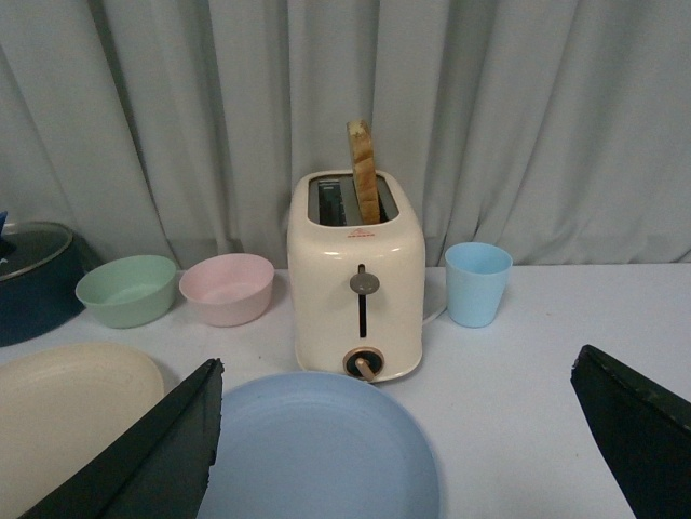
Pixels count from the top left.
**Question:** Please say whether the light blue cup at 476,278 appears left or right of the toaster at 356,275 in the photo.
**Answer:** right

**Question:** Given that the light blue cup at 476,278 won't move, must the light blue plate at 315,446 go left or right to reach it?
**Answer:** right

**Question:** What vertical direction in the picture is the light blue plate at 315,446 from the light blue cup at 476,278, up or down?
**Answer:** down

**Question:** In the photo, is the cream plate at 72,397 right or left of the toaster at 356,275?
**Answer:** left

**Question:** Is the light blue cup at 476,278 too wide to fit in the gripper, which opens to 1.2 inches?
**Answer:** yes

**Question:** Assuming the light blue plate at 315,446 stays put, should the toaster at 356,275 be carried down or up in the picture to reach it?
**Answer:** down

